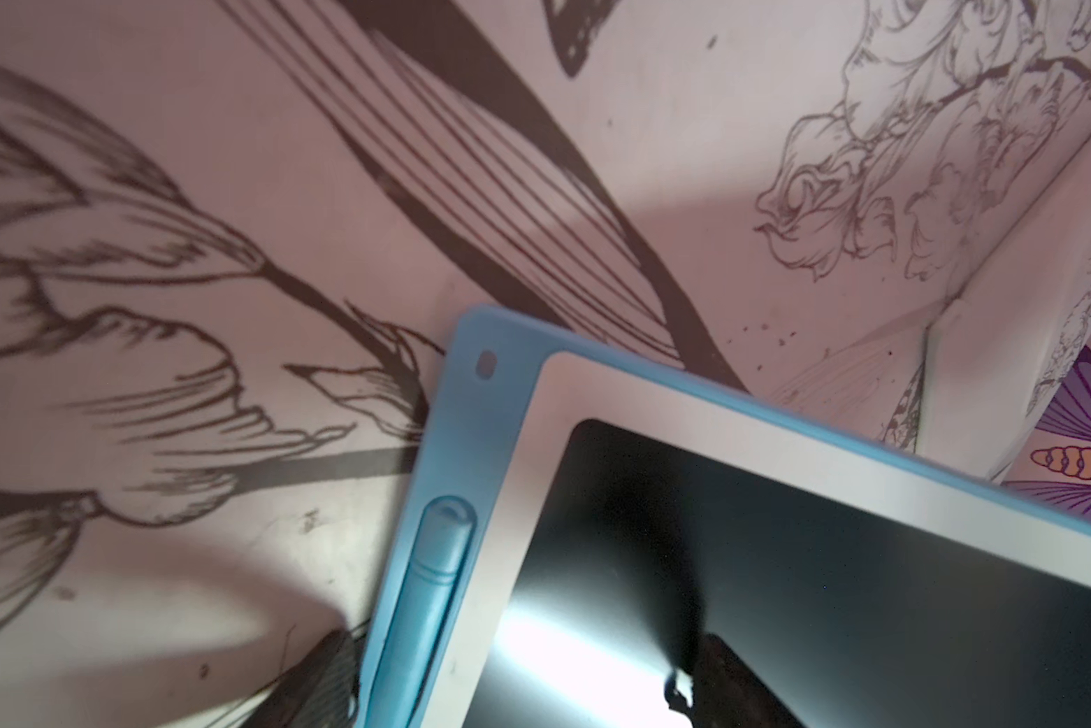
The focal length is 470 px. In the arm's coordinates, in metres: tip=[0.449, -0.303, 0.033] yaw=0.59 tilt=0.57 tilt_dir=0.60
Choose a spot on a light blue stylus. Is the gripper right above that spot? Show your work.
Light blue stylus: pixel (435, 585)
Where the gripper would land: (525, 658)
Gap right in the picture ≈ -0.015 m
Gap up in the picture ≈ 0.022 m
Picture right, in the arm's axes = (cos(yaw), sin(yaw)) = (cos(0.59), sin(0.59)) = (0.831, 0.556)
Picture up, in the arm's axes = (-sin(yaw), cos(yaw)) = (-0.556, 0.831)
Move = gap right · picture right + gap up · picture up = -0.015 · (0.831, 0.556) + 0.022 · (-0.556, 0.831) = (-0.025, 0.010) m
New position = tip + move = (0.449, -0.303) + (-0.025, 0.010) = (0.424, -0.293) m
Distance to move = √((-0.025)² + 0.010²) = 0.027 m
Lined up (within 0.02 m)? 0.027 ≥ 0.02, so no
